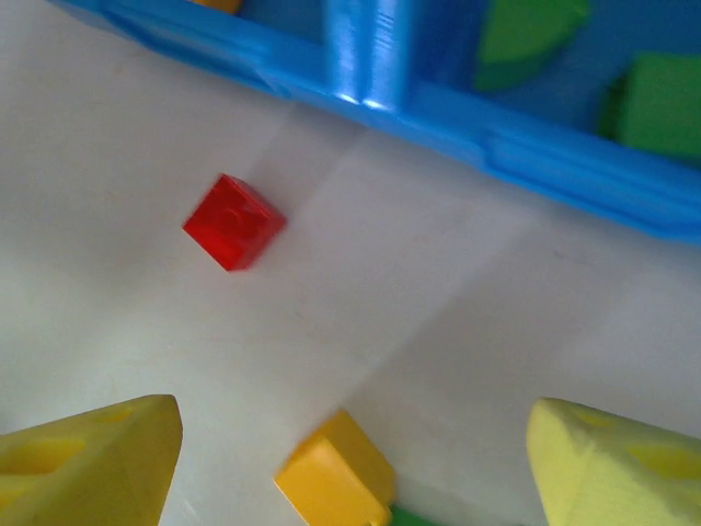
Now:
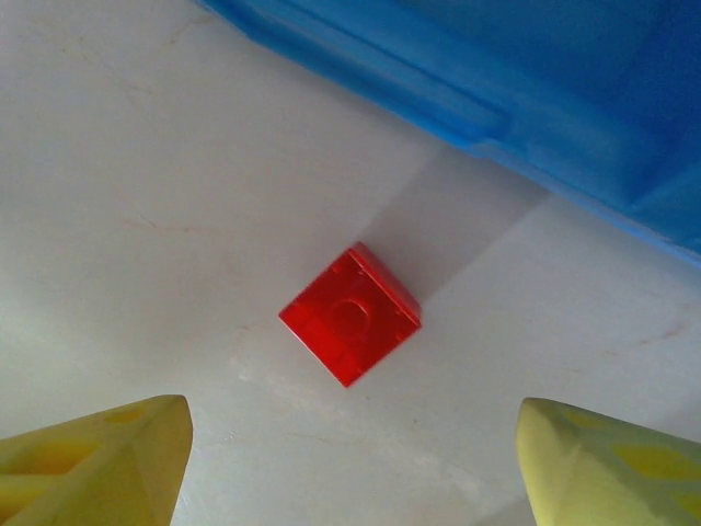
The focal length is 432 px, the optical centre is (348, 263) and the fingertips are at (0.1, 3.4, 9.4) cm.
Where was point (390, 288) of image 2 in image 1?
[253, 198]
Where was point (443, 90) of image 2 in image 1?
[239, 52]
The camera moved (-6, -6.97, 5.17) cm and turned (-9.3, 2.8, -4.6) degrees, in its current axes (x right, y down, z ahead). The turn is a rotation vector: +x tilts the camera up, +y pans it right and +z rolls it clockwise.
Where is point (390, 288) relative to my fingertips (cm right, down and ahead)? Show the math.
Match in image 1: (253, 198)
Lens distortion: small
Without the rotation = (253, 198) rotated by (9.3, -2.8, 4.6) degrees = (235, 114)
Disparity in y = 114 - 288 = -174 px
Pixels from centre = 114 - 263 = -149 px
Depth = (focal length · move down - pixels from centre · move ahead) / disparity = (432 · (-6.97) - (-149) · 5.17) / (-174) = (-3011.04 - (-770.33)) / (-174) = -2240.71 / (-174) = 12.9 cm
Right of the camera = (x - centre x) · depth / focal length = (390 - 348) · 12.9 / 432 = 1.3 cm
Down from the camera = (y - centre y) · depth / focal length = (288 - 263) · 12.9 / 432 = 0.7 cm
Offset = (right, down, depth) - fingertips = (1.3, 0.7, 12.9) - (0.1, 3.4, 9.4) = (1.2, -2.7, 3.5) cm
Between the fingers? no
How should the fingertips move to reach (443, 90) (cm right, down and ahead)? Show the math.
Match in image 1: (239, 52)
Lens distortion: small
Without the rotation = (239, 52) rotated by (9.3, -2.8, 4.6) degrees = (226, -57)
Disparity in x = 226 - 443 = -217 px
Pixels from centre = 226 - 348 = -122 px
Depth = (focal length · move right - pixels from centre · move ahead) / disparity = (432 · (-6) - (-122) · 5.17) / (-217) = (-2592 - (-630.74)) / (-217) = -1961.26 / (-217) = 9.0 cm
Right of the camera = (x - centre x) · depth / focal length = (443 - 348) · 9.0 / 432 = 2.0 cm
Down from the camera = (y - centre y) · depth / focal length = (90 - 263) · 9.0 / 432 = -3.6 cm
Offset = (right, down, depth) - fingertips = (2.0, -3.6, 9.0) - (0.1, 3.4, 9.4) = (1.9, -7.0, -0.4) cm
Between the fingers? no
